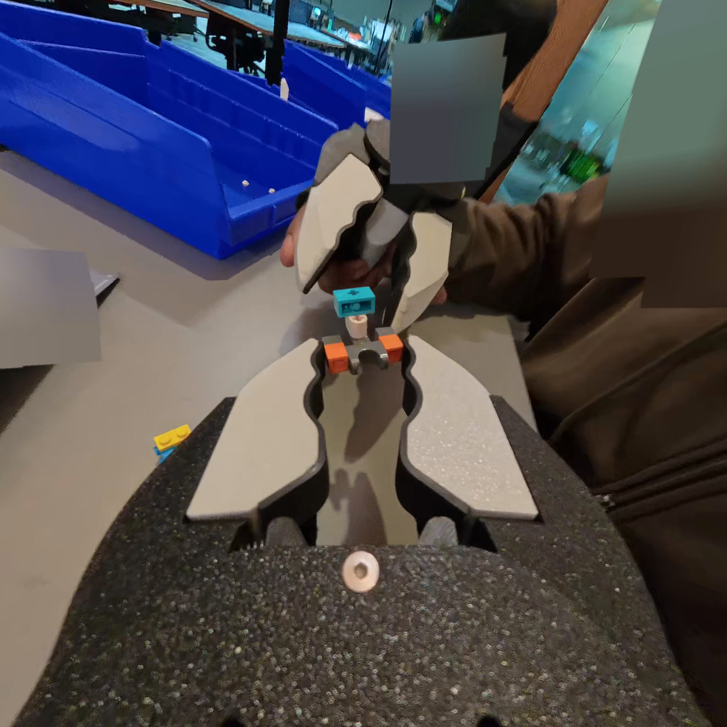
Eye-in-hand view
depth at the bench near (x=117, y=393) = 0.184m
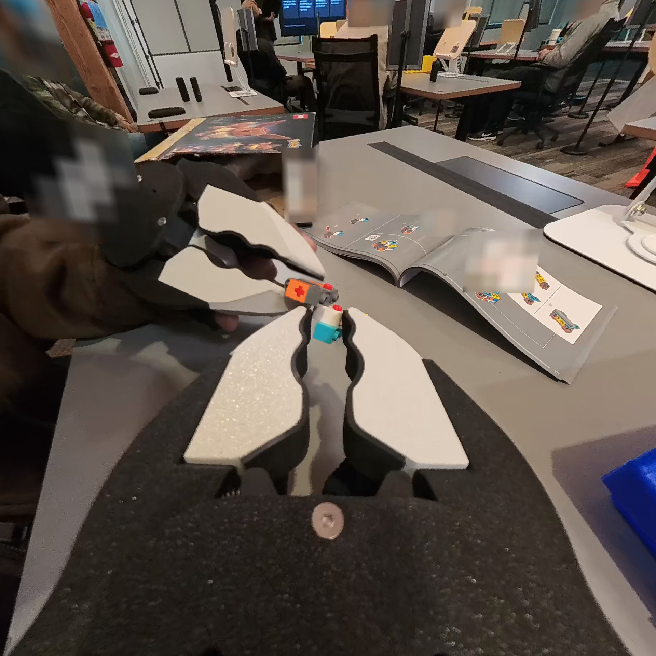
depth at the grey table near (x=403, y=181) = 0.502m
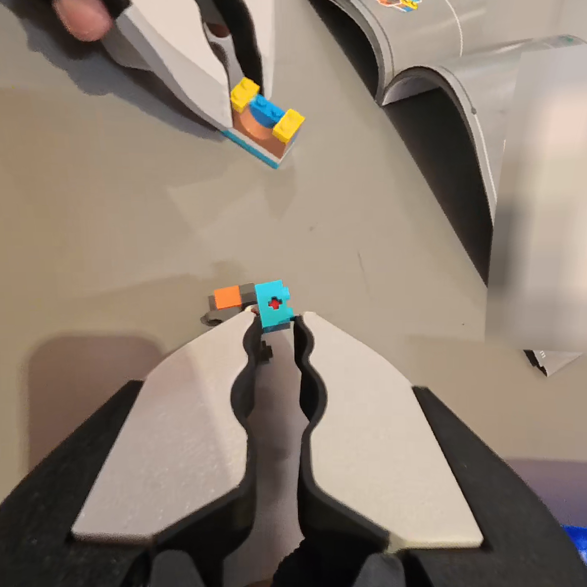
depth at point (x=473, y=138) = 0.198m
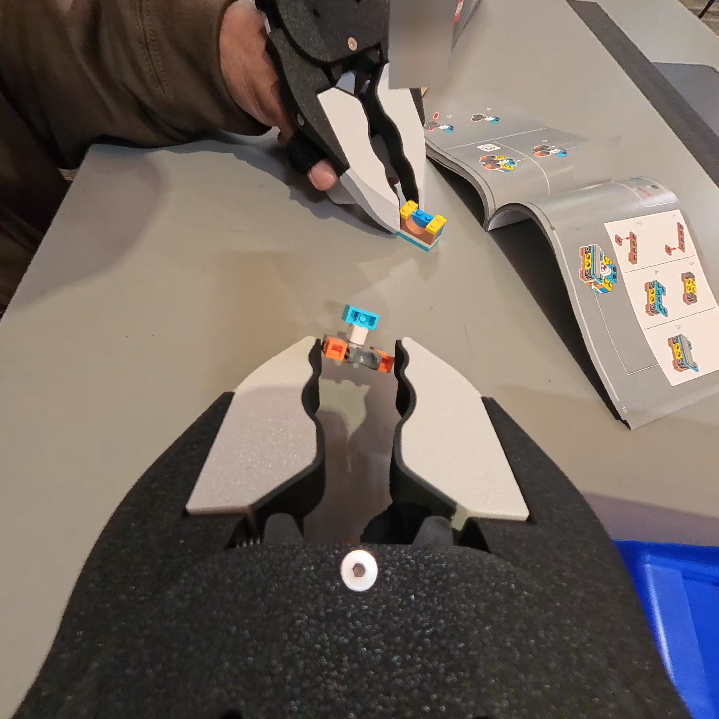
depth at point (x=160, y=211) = 0.231m
